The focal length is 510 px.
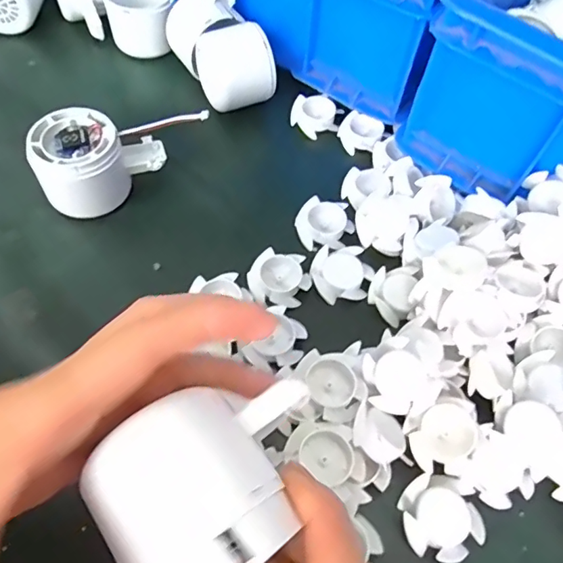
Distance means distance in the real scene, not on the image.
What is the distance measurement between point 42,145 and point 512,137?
0.301 metres

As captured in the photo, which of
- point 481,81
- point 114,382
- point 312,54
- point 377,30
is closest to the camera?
point 114,382

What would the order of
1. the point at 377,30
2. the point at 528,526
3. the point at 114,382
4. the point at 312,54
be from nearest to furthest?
the point at 114,382 → the point at 528,526 → the point at 377,30 → the point at 312,54

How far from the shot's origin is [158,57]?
45.2 centimetres

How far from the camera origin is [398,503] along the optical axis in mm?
268

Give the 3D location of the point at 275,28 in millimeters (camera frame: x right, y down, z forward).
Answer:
(-5, -211, 423)

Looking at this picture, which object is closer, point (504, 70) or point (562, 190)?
point (504, 70)

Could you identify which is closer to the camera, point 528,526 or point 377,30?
point 528,526

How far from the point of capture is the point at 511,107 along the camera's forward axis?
1.016 ft

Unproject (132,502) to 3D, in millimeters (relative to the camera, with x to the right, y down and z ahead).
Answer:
(-46, 68, 157)

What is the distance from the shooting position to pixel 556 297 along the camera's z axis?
0.312m

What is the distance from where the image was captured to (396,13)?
1.114ft

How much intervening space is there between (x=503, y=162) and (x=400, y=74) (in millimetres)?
102

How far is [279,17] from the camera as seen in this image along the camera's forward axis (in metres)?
0.412

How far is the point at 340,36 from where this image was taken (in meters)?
0.386

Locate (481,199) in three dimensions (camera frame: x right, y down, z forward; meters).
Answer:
(0.130, -0.054, 0.331)

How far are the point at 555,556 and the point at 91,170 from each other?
0.343 m

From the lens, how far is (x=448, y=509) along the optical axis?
25.9 cm

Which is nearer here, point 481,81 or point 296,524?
point 296,524

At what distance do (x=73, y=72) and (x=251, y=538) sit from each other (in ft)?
1.425

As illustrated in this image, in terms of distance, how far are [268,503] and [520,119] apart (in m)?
0.272

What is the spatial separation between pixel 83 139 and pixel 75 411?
0.235 metres

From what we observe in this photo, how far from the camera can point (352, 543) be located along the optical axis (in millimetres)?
164
